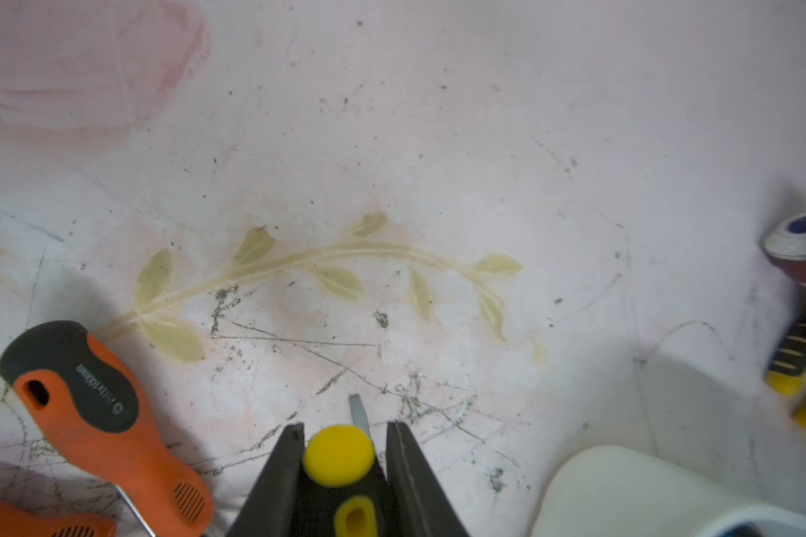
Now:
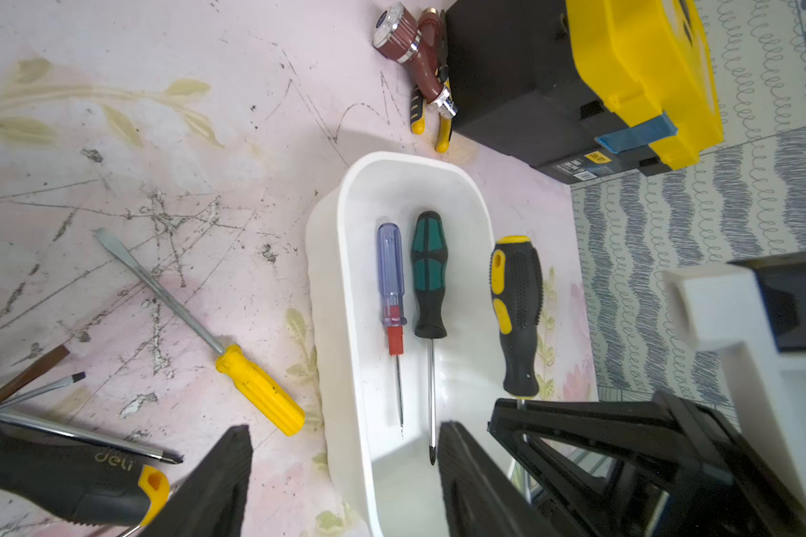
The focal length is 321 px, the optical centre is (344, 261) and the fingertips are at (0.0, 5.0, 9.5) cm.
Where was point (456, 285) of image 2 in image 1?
out of view
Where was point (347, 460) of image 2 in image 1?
out of view
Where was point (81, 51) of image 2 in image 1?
[417, 210]
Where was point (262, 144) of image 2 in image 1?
[548, 348]
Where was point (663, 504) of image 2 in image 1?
out of view
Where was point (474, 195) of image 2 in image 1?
out of view
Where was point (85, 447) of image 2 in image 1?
out of view
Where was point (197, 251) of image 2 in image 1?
[427, 449]
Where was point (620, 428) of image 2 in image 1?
out of view
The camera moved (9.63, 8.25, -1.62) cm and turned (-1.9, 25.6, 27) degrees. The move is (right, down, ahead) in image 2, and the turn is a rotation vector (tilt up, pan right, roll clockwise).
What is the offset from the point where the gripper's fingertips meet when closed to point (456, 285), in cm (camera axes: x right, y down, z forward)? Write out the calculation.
In image 1: out of view, so can't triangulate
Depth ~ 30.4 cm
Right of the camera = (x - centre x) * depth / focal length = (456 - 344) * 30.4 / 321 = 10.6 cm
Down from the camera = (y - centre y) * depth / focal length = (285 - 261) * 30.4 / 321 = 2.3 cm
Offset = (right, down, depth) - fingertips = (10.6, 2.3, 30.4) - (0.0, 5.0, 9.5) = (10.6, -2.7, 20.9) cm
Would closing now pinch that exact spot? no
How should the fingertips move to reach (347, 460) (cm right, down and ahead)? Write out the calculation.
In image 1: out of view, so can't triangulate
Depth ~ 20.0 cm
Right of the camera ~ 0.2 cm
Down from the camera ~ 11.6 cm
Offset = (right, down, depth) - fingertips = (0.2, 11.6, 20.0) - (0.0, 5.0, 9.5) = (0.2, 6.6, 10.5) cm
Would closing now pinch that exact spot? no
